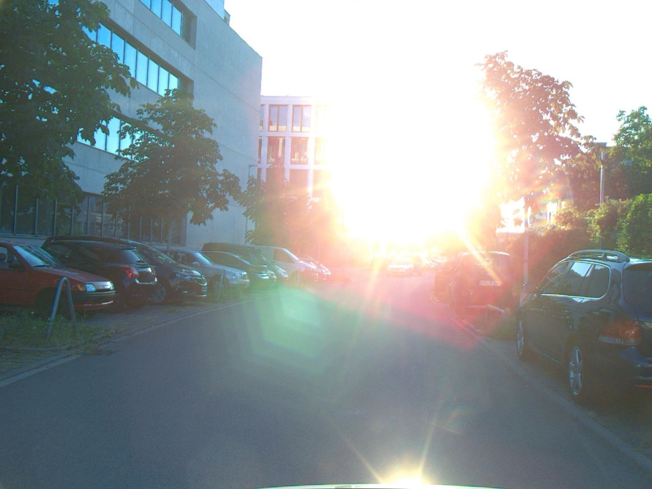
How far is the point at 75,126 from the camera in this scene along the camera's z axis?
35.1 feet

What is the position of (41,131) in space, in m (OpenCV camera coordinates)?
(-4.00, -1.51, 9.42)

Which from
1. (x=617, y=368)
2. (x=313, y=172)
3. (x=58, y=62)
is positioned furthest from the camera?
(x=313, y=172)

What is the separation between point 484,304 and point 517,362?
717cm

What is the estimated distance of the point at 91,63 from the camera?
35.2ft

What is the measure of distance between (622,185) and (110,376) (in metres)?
28.7

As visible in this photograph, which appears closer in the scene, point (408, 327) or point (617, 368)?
point (617, 368)

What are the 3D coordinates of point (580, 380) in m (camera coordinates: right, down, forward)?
(2.57, 1.31, 6.56)

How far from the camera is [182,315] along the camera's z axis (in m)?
15.1

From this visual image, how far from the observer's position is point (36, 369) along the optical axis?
8.27m

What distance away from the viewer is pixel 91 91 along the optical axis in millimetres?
10788

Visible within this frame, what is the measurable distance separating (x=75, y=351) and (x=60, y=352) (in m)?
0.24

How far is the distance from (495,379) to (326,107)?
67024 mm

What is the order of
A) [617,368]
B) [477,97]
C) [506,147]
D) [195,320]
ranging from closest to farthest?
[617,368] < [506,147] < [477,97] < [195,320]

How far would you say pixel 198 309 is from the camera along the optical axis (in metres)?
16.7

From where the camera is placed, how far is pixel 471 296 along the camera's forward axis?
53.0ft

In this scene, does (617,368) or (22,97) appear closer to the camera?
(617,368)

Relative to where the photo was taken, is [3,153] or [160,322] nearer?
[3,153]

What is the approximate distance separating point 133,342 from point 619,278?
7487 millimetres

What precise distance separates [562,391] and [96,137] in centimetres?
842

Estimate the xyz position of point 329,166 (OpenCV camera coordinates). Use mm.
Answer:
(452, -8245, 72454)

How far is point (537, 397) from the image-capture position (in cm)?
689

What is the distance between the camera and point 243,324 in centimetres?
1341
